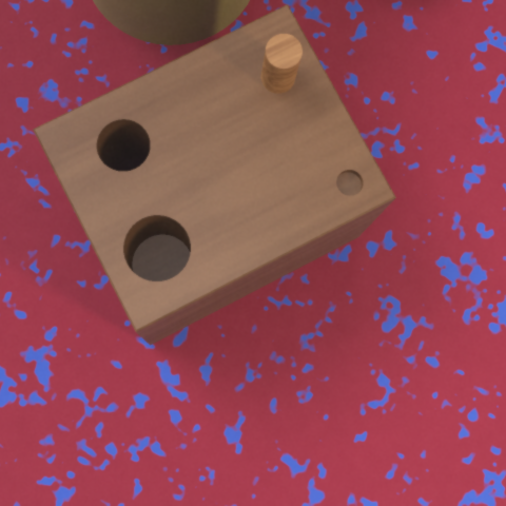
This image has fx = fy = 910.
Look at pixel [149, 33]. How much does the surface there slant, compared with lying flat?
87°
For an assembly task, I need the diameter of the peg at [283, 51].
10 millimeters
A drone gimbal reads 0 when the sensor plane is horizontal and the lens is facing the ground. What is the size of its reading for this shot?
9°
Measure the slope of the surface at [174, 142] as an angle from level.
0°
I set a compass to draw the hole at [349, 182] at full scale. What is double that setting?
8 millimeters
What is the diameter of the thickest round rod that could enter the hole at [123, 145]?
16 millimeters
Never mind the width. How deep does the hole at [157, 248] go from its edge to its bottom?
32 millimeters
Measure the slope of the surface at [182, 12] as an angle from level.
87°
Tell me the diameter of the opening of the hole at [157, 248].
19 millimeters
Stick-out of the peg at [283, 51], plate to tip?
20 millimeters
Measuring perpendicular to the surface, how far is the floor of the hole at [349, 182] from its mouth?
3 millimeters
